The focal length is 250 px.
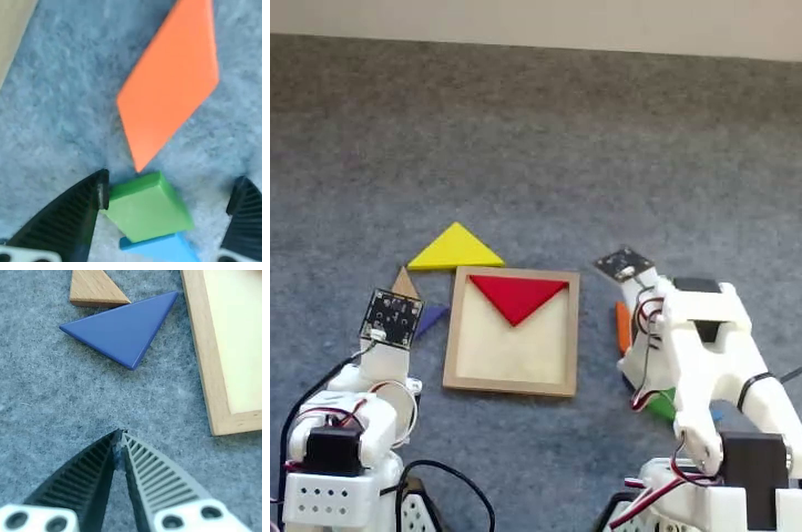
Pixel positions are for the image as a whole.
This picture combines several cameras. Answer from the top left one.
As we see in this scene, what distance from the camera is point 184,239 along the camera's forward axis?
0.137 m

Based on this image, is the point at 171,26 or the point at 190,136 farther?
the point at 190,136

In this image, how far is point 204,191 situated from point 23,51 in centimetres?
9.5

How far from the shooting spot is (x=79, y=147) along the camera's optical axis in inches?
4.28

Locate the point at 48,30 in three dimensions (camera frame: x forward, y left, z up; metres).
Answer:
(0.082, 0.028, 0.034)

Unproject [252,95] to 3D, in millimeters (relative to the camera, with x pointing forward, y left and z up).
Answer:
(84, -41, 12)

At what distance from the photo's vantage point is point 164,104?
0.087 m

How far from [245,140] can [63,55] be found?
0.242 feet

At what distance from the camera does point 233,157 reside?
0.100 meters

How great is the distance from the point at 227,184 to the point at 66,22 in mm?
91

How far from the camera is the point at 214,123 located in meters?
0.092

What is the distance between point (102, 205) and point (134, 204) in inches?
0.76

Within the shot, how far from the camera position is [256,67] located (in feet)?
0.258

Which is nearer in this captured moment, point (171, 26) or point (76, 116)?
point (171, 26)

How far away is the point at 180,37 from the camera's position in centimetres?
7.4

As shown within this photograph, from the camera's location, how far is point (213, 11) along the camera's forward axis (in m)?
0.071

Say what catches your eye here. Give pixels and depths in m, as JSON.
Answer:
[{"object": "orange parallelogram", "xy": [169, 82], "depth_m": 0.082}]

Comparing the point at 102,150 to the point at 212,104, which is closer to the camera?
the point at 212,104
